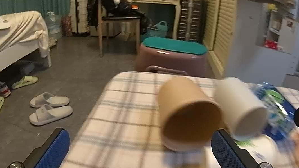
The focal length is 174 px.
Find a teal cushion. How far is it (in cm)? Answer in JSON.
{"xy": [174, 46], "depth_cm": 79.9}
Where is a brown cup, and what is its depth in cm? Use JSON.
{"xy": [186, 113], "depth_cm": 27.9}
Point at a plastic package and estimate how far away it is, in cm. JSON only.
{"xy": [273, 110], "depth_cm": 22.6}
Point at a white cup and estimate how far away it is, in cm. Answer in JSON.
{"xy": [241, 109], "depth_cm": 17.4}
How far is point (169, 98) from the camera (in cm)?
22.1
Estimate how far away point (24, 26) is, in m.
1.168
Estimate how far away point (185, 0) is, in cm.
203.6
